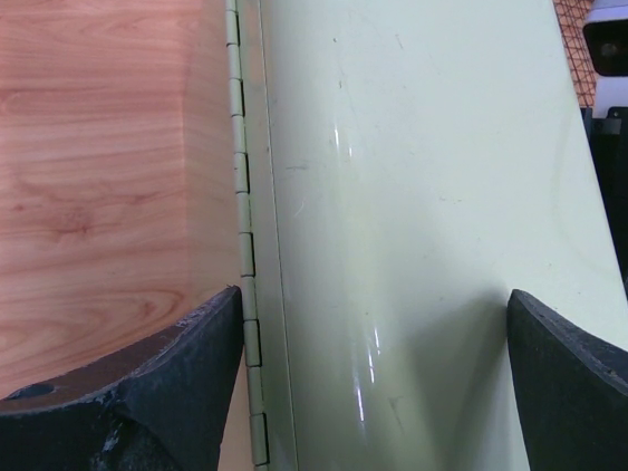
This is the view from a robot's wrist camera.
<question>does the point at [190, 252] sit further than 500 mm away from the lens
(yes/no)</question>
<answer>No.</answer>
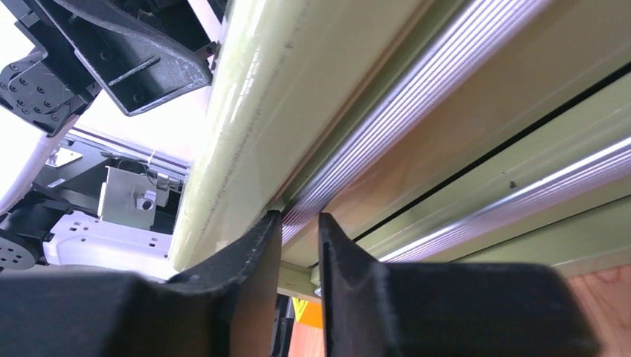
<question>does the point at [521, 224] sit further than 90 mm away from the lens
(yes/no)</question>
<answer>Yes.</answer>
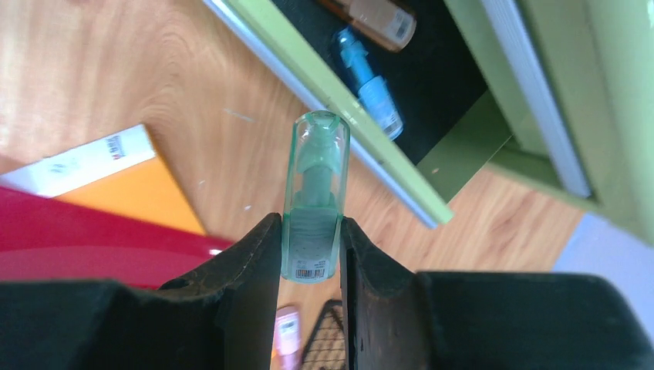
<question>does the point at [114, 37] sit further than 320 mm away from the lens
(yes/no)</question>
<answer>No.</answer>
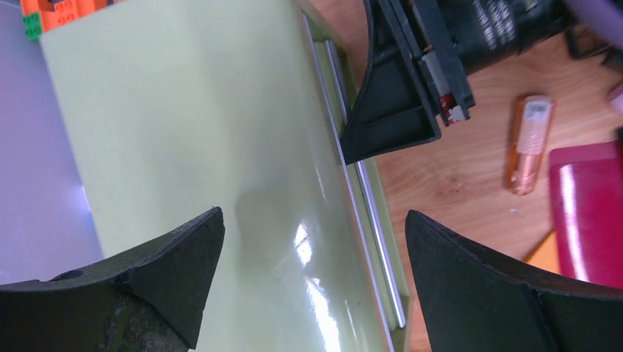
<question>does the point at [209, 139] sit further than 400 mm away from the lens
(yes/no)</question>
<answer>No.</answer>
